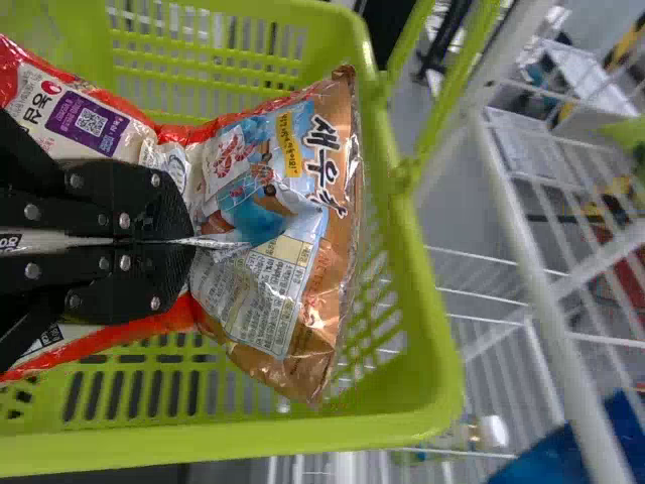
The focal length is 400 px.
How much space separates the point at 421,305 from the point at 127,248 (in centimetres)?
12.9

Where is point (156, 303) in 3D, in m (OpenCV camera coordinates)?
(-0.064, 0.024, 0.149)

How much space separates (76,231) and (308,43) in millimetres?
278

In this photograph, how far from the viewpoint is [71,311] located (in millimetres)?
114

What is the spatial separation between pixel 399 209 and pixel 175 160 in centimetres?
11.4

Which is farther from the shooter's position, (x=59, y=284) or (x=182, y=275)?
(x=182, y=275)

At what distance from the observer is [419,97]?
2203 millimetres

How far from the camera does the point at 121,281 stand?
0.430 feet

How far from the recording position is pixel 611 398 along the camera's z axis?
9.66 inches

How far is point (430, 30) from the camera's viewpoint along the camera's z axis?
2.539 meters

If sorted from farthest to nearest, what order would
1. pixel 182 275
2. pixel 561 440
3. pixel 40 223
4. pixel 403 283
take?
pixel 561 440 → pixel 403 283 → pixel 182 275 → pixel 40 223

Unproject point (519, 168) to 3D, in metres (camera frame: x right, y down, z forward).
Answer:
(0.912, -0.336, 1.873)

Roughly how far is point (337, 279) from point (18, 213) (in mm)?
105

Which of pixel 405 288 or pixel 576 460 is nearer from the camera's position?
pixel 405 288

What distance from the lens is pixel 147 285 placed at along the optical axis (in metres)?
0.143

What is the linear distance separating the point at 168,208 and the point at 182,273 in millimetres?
28

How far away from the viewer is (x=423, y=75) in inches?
92.29

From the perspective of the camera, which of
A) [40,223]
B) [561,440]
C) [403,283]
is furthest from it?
[561,440]

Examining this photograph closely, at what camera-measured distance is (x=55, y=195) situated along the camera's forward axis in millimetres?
115

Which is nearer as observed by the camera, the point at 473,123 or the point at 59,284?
the point at 59,284

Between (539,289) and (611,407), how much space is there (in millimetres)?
119

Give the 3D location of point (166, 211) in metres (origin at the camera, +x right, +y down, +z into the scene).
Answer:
(-0.061, -0.011, 0.152)

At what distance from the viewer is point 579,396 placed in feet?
0.527
